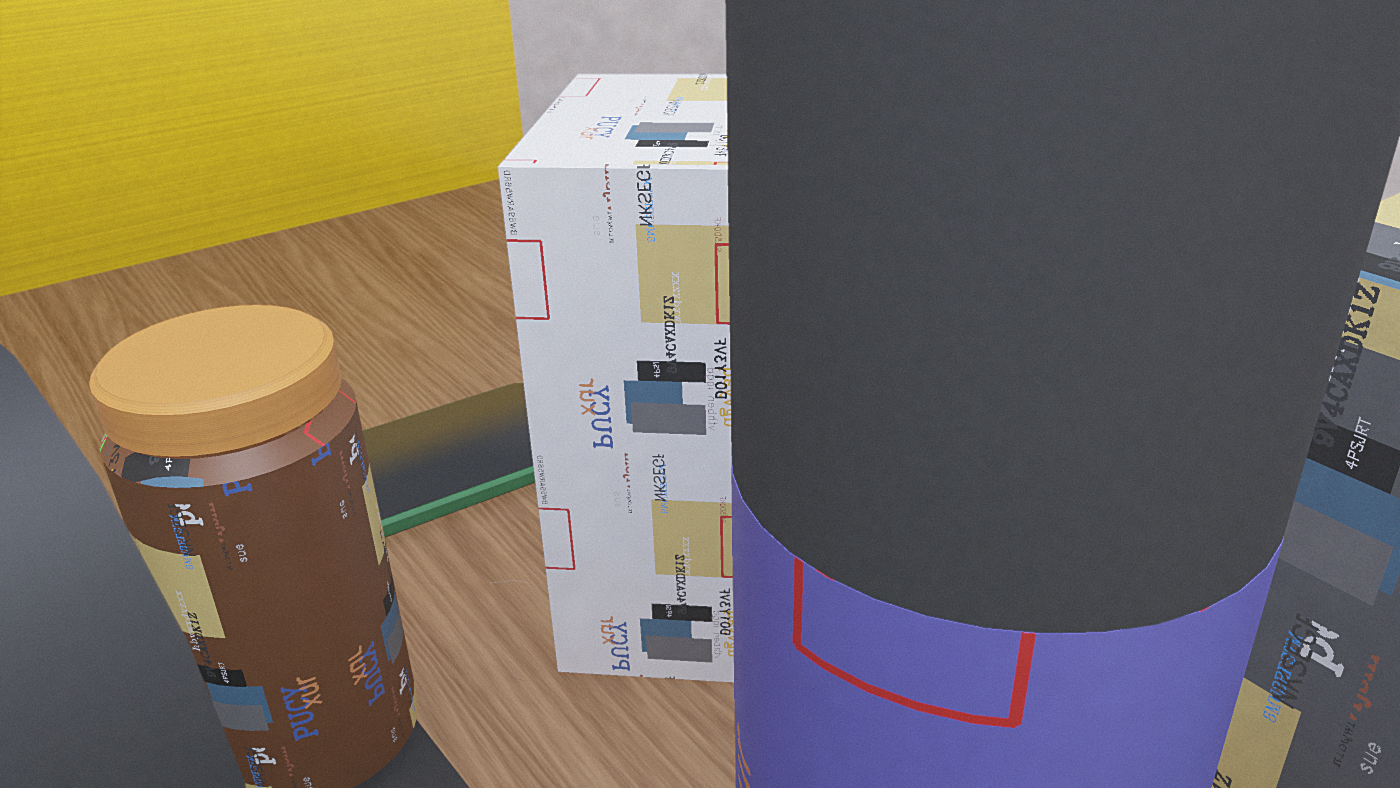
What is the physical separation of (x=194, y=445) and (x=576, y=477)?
0.106m

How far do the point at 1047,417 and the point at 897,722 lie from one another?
56 mm

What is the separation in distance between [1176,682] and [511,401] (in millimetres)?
381

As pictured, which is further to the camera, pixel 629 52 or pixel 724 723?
pixel 629 52

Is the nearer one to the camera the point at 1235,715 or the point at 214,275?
the point at 1235,715

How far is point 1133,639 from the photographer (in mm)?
147

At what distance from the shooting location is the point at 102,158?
646 millimetres

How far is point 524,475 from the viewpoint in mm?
452

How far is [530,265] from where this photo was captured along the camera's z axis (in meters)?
0.289

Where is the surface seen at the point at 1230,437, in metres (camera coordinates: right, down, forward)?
(0.065, 0.005, 0.134)

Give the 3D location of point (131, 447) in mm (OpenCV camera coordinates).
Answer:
(-132, 12, 255)

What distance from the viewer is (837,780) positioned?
6.86 inches

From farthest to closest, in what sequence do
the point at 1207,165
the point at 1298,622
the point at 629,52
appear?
1. the point at 629,52
2. the point at 1298,622
3. the point at 1207,165

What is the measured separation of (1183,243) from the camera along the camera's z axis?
0.119m

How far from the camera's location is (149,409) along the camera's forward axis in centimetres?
24.9

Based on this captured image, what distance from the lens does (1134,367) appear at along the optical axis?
0.414ft

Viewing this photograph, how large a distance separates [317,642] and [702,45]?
271.7cm
